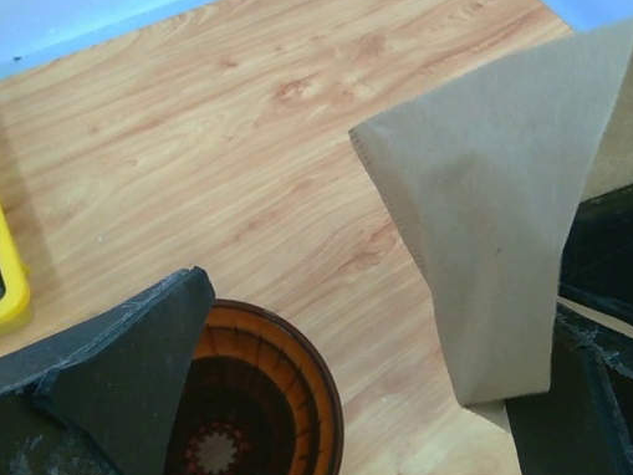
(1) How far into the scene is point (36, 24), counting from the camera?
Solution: 52.8cm
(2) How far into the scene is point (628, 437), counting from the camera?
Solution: 7.3cm
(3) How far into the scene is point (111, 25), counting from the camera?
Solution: 56.6cm
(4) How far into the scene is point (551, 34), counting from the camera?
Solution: 63.3cm
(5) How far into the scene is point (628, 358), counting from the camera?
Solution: 8.5cm
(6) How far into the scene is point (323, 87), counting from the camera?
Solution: 55.8cm
